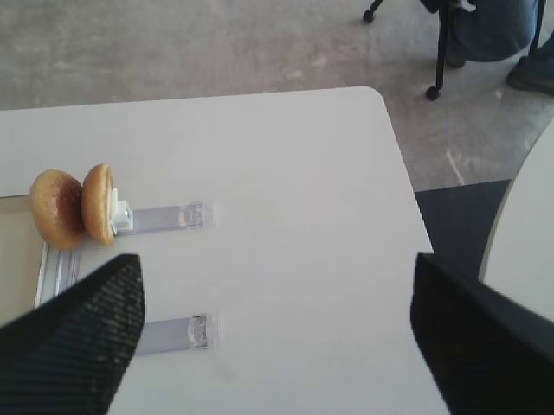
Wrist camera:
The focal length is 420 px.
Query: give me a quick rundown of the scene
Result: Looking down at a mostly clear tabletop with two rounded, bun-like brown pieces near the left edge and a couple of translucent strips on the surface. Dark gripper fingers show at the bottom corners. Part of a wheeled chair and someone's feet are visible at the top right.
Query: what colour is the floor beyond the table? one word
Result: Grey
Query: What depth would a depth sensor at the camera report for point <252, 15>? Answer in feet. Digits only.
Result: 6.4
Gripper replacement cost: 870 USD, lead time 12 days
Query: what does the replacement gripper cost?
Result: 870 USD
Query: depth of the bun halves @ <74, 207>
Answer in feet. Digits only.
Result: 1.6
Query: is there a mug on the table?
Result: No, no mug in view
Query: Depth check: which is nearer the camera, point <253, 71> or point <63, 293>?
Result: point <63, 293>
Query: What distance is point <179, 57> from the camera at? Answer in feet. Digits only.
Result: 5.9
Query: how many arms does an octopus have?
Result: An octopus has eight arms.
